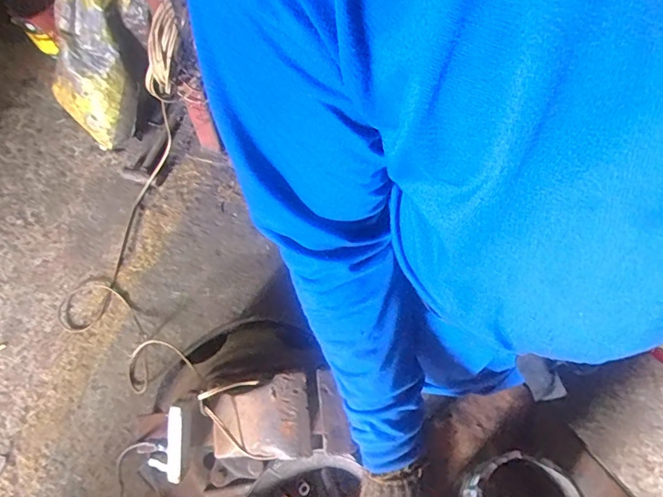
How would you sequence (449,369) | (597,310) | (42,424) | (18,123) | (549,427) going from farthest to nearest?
(18,123)
(42,424)
(549,427)
(449,369)
(597,310)

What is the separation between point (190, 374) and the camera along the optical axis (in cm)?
114.4

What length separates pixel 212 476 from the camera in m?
1.024

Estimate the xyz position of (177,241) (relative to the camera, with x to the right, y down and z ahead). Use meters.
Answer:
(-0.499, -0.022, 1.555)

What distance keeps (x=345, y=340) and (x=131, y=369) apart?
44.00 inches

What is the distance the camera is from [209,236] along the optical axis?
1.568m

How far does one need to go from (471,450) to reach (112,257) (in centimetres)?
117.0

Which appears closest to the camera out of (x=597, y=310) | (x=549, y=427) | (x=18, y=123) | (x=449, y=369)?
(x=597, y=310)

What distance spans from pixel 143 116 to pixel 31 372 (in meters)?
0.887

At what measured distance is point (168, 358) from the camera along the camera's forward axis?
138.7 centimetres

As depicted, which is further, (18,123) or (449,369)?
(18,123)

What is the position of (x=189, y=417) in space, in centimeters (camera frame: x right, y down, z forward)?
(-24.5, 28.9, 83.0)

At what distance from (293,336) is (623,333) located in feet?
3.138

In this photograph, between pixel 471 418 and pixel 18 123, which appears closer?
pixel 471 418

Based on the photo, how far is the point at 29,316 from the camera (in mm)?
1451

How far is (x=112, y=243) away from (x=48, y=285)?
8.82 inches

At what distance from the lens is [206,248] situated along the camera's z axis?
5.077 ft

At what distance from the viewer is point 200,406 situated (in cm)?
85.1

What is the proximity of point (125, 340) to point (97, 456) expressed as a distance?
12.22 inches

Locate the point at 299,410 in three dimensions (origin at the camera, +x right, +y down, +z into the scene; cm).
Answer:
(-5.1, 25.0, 75.3)

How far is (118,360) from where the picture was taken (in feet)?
4.564

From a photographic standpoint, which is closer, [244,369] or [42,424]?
[244,369]

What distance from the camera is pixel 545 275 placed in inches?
13.52
